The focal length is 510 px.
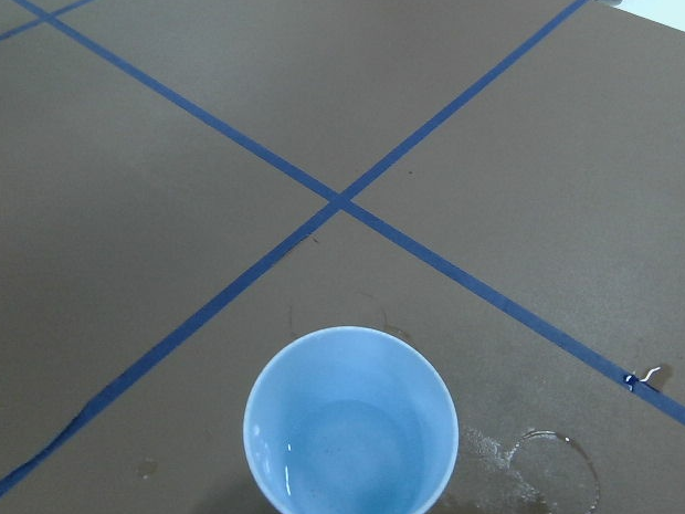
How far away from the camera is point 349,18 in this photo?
0.515 m

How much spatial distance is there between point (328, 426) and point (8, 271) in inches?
9.10

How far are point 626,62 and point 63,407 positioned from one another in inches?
20.60

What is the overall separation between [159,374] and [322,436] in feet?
0.324

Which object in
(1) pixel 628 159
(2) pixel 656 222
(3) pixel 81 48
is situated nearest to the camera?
(2) pixel 656 222

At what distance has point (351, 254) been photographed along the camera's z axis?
33.5cm

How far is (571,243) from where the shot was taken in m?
0.340

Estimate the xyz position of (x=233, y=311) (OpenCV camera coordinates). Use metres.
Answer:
(-0.066, 0.033, 0.309)

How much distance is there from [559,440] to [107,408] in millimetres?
238

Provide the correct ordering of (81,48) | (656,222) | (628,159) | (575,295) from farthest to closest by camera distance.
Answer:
(81,48) → (628,159) → (656,222) → (575,295)

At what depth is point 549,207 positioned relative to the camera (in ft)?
1.180

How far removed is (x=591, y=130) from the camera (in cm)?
40.9

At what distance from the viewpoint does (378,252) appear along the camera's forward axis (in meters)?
0.336

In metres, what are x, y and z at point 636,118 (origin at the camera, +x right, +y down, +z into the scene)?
(0.243, -0.114, 0.418)

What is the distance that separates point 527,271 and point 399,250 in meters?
0.083

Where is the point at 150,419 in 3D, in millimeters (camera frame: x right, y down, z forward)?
(-101, 86, 269)

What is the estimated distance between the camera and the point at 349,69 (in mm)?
462

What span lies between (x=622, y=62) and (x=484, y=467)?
401 millimetres

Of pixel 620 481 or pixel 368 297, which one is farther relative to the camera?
pixel 368 297

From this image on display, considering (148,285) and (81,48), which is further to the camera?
(81,48)

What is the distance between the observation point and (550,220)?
352 millimetres

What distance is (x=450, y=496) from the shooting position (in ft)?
0.807

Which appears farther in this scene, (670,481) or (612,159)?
(612,159)
